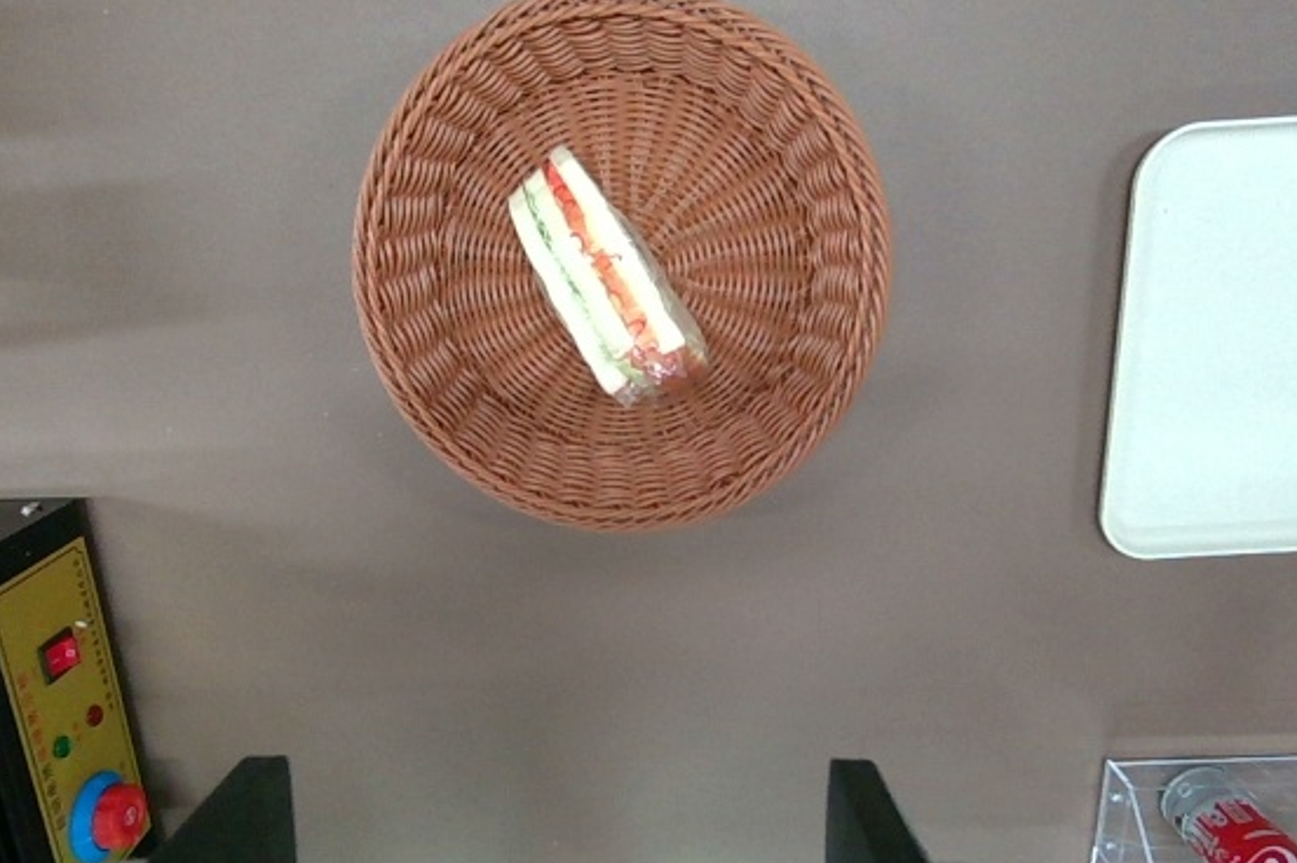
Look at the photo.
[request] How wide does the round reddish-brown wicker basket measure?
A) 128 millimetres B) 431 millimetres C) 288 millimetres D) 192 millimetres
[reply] C
